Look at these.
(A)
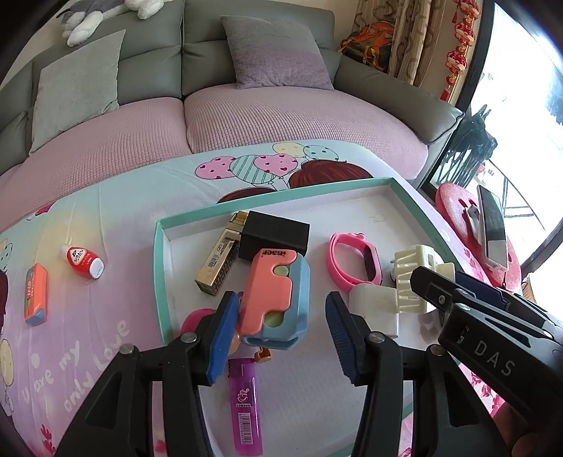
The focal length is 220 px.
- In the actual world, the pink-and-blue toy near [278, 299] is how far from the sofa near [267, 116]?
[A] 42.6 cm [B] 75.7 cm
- A
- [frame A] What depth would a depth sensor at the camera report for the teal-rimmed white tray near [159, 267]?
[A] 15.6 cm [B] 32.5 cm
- A
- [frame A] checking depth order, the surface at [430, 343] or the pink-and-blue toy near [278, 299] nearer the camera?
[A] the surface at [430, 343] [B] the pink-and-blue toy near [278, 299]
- B
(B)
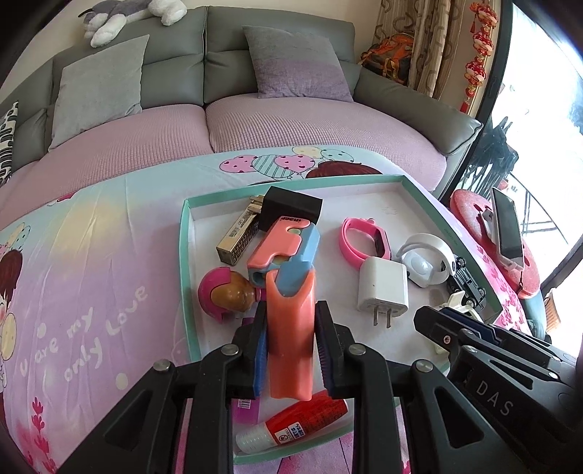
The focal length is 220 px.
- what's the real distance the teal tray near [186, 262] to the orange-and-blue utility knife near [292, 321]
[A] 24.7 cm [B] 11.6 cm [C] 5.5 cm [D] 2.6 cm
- B
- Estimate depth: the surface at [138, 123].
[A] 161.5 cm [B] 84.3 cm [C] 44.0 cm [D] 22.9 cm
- C
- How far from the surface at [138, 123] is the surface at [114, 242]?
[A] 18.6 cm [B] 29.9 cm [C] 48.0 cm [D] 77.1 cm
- C
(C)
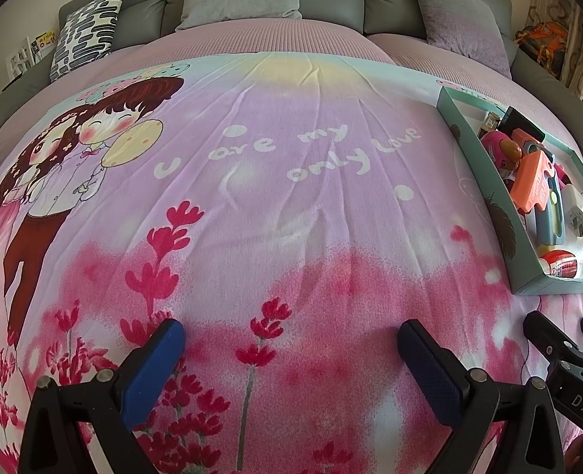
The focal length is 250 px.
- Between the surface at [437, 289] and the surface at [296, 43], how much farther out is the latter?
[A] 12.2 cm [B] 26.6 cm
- B
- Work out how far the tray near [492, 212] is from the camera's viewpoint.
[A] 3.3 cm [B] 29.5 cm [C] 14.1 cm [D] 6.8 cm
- C
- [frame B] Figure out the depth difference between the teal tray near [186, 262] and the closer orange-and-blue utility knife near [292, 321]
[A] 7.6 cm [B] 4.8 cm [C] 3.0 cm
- A
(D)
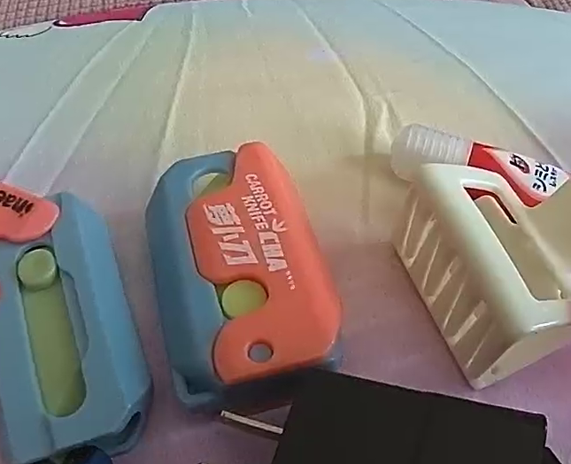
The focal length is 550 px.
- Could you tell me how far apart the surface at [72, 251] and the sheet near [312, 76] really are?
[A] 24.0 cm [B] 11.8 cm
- B
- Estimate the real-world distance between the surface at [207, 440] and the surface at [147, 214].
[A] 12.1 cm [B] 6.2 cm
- B
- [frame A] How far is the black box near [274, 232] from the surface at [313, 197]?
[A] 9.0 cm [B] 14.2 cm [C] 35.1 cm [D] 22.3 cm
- A
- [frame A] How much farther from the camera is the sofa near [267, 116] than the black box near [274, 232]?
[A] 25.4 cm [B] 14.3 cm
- A
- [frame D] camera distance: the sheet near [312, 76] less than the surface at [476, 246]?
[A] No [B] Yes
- A
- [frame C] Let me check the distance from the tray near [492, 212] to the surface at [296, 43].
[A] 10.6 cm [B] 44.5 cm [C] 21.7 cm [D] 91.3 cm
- B
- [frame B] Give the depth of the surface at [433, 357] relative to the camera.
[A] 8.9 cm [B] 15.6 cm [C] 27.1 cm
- B
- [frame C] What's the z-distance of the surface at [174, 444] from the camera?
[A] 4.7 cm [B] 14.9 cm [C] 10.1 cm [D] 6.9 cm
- D
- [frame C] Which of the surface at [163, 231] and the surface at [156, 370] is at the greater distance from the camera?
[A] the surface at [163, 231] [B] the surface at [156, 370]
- A
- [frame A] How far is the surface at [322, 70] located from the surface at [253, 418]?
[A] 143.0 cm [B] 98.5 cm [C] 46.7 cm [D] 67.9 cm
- B
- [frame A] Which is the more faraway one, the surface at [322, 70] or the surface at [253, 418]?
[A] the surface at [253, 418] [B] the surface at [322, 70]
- B
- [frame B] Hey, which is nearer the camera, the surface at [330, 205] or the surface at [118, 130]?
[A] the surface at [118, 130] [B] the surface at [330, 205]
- B
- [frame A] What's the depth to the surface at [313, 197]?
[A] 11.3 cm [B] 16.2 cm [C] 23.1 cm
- C
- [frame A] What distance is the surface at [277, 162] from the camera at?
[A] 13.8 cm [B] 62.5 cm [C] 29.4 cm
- C
